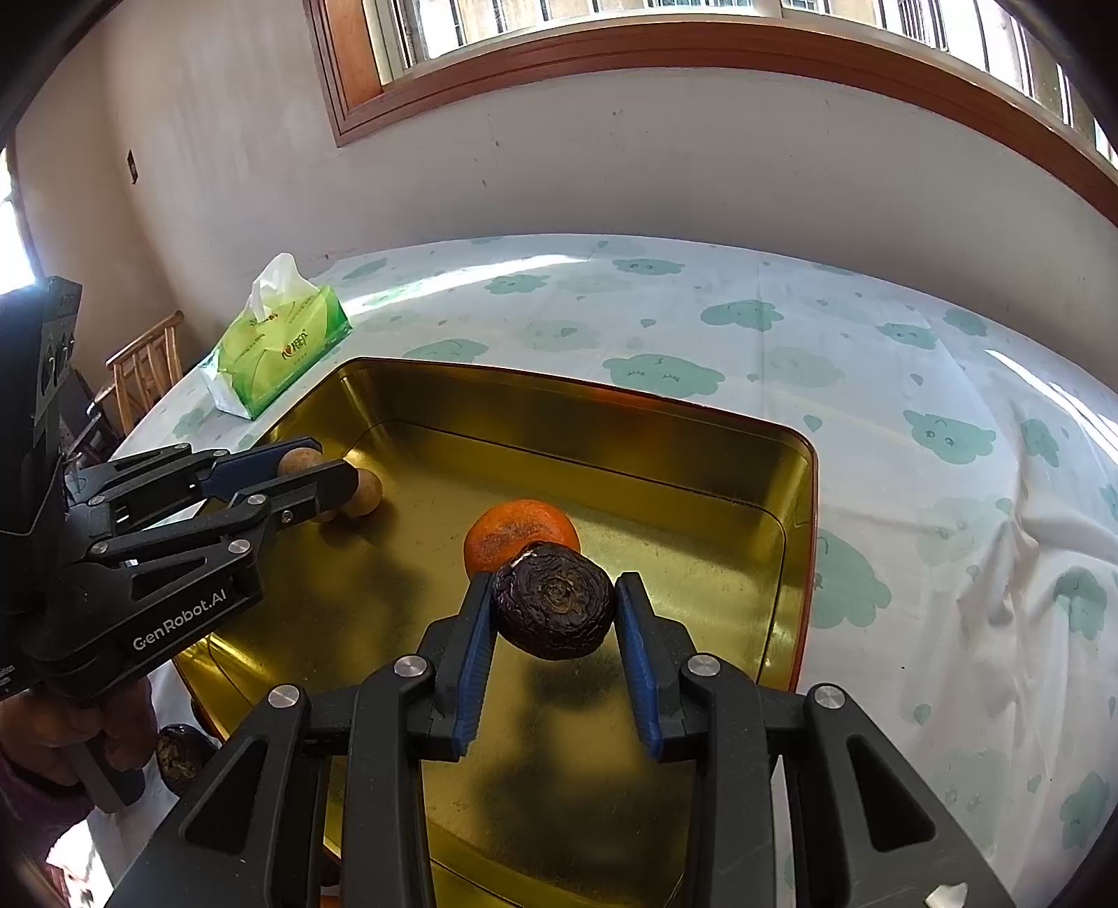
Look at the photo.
Is it the wrinkled dark fruit at <553, 600> or the orange that's closer to the camera? Tell me briefly. -> Should be the wrinkled dark fruit.
Looking at the picture, what's the actual width of the wrinkled dark fruit at <553, 600>? Tell me briefly. -> About 3.3 centimetres.
Find the real distance, not the image one, between the wrinkled dark fruit at <553, 600> and the tray at <557, 811>. Tell me briefly. -> Around 7.6 centimetres, point to point.
